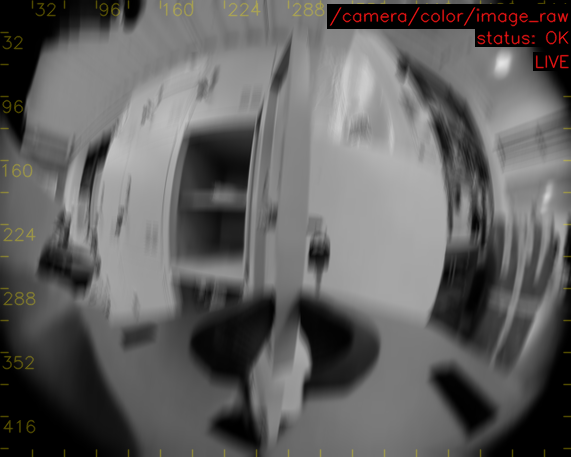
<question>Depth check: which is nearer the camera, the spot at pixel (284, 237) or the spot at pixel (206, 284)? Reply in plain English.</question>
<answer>Between the spot at pixel (284, 237) and the spot at pixel (206, 284), the one closer to the camera is the spot at pixel (284, 237).</answer>
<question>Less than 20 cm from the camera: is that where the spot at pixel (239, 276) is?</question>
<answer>no</answer>
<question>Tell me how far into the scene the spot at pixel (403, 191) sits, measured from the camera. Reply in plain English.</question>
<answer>In this image, the depth of the spot at pixel (403, 191) is roughly 25.3 cm.</answer>
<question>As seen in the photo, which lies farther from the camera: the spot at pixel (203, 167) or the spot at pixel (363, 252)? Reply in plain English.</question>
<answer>Checking the spot at pixel (203, 167) against the spot at pixel (363, 252), the farther from the camera turns out to be the spot at pixel (203, 167).</answer>
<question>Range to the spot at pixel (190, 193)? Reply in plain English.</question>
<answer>The camera is separated from the spot at pixel (190, 193) by 41.5 cm.</answer>
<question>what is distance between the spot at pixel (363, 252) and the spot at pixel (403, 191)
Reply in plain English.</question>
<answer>The distance from the spot at pixel (363, 252) to the spot at pixel (403, 191) is 18.0 cm.</answer>
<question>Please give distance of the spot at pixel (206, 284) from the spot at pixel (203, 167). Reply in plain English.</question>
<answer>Taking depth into account, the spot at pixel (206, 284) and the spot at pixel (203, 167) are 47.4 cm apart.</answer>
